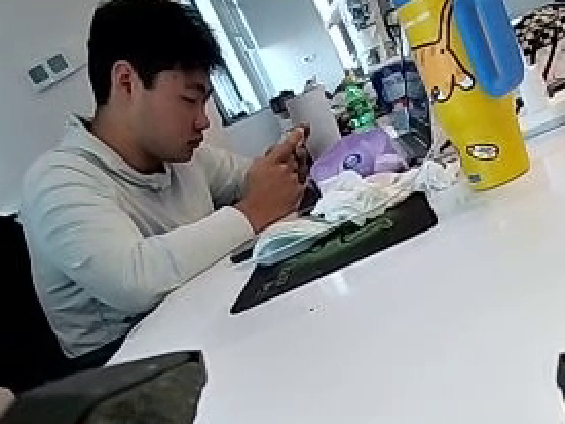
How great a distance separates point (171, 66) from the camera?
1.184 metres

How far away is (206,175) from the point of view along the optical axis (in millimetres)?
1476

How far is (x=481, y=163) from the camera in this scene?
653 millimetres

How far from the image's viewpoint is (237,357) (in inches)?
20.61

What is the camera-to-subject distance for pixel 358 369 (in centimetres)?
38.5

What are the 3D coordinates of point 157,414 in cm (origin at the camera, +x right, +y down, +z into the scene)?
(-1.7, 2.7, 8.2)

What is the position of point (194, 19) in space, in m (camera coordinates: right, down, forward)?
(-0.149, -0.331, 1.227)

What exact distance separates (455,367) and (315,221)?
0.486 m

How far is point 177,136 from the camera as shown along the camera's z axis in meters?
1.224

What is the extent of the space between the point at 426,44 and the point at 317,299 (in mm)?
274

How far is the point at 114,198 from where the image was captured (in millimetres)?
1109

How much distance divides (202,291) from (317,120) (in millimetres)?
634

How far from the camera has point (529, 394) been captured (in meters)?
0.267

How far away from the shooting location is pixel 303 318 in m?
0.541

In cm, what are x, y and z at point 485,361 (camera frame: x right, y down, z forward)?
(10.9, 7.9, 31.4)

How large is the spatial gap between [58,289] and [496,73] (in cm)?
89.8

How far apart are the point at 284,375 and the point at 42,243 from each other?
0.776 m
